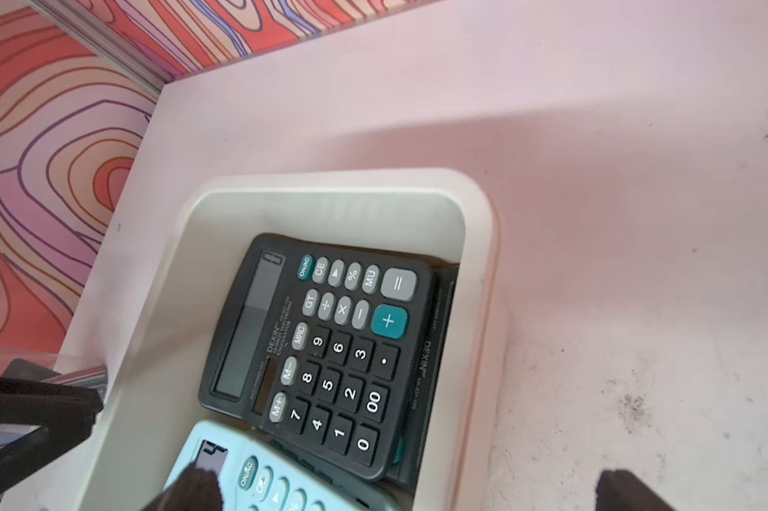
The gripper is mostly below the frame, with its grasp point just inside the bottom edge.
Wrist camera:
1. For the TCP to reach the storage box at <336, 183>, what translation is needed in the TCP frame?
The fingertips need to go 4.4 cm to the left, 3.4 cm up and 14.4 cm forward.
